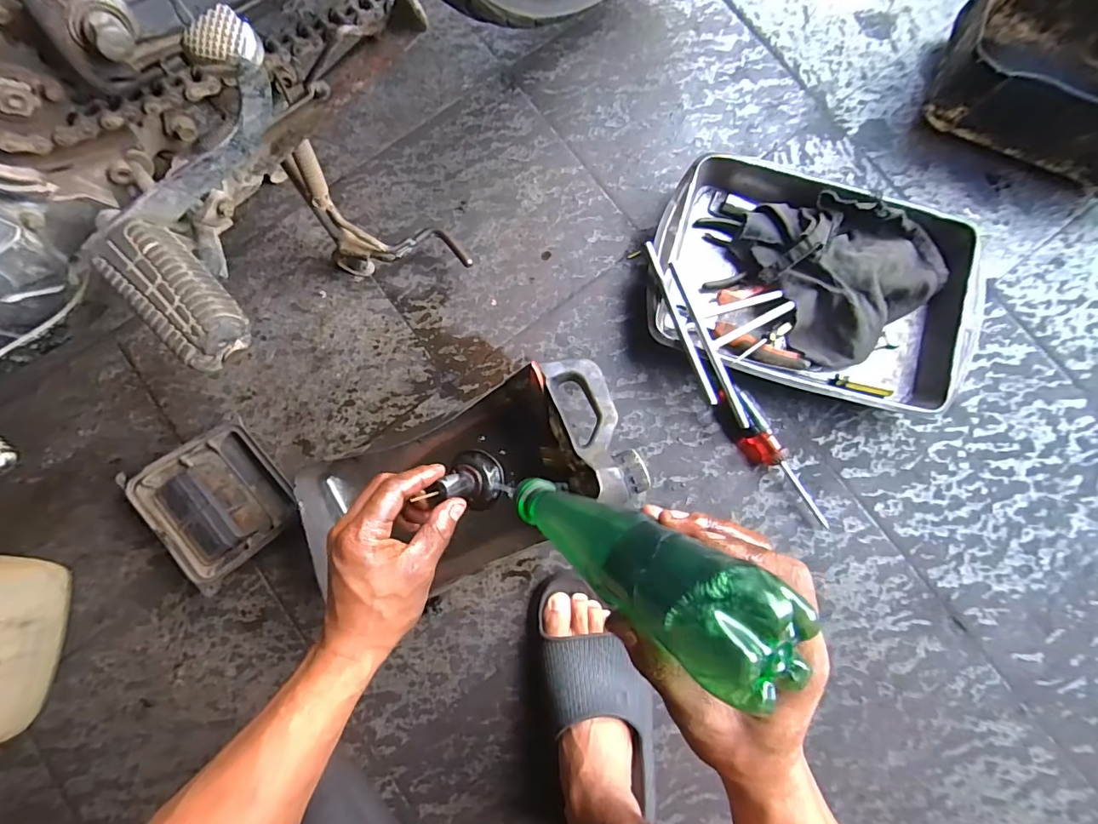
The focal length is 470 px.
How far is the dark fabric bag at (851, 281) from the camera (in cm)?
55.3
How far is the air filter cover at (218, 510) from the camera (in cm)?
52.5
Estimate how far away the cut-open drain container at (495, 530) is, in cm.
50.4
